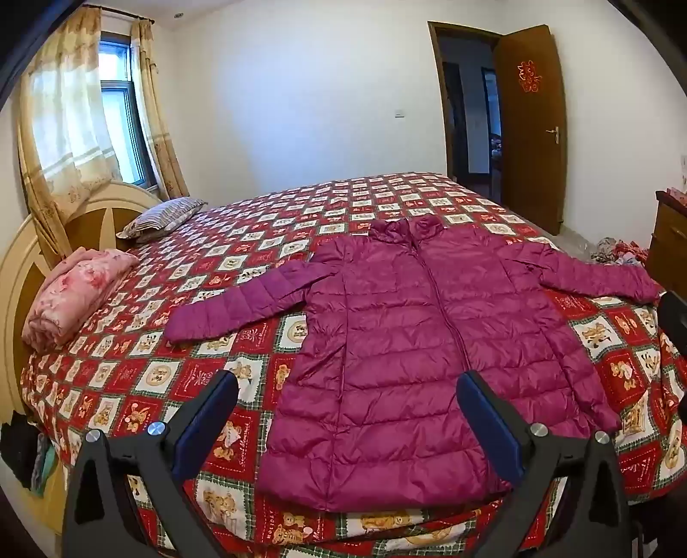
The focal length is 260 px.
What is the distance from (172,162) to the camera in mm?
1575

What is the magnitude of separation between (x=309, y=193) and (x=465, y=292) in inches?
43.84

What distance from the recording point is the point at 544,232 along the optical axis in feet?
6.282

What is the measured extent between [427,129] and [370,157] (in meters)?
0.631

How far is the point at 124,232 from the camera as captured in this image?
1.150m

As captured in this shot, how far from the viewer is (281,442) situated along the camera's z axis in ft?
0.805

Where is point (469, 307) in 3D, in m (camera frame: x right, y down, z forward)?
(0.190, 0.019, 0.383)

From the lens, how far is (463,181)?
11.623 ft

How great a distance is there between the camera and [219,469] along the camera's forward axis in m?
0.236

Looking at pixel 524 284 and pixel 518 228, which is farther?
pixel 518 228

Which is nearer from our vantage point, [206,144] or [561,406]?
[561,406]

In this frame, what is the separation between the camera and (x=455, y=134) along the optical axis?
3353 mm

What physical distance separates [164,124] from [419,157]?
2288 millimetres

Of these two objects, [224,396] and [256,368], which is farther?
[256,368]

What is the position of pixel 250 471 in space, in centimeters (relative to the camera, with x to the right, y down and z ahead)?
(-11.0, 20.0, 23.7)

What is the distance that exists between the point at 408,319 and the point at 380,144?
88.55 inches

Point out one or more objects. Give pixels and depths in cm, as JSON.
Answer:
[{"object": "bed", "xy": [193, 378], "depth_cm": 35.3}]

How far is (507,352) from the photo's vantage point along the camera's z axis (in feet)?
0.976
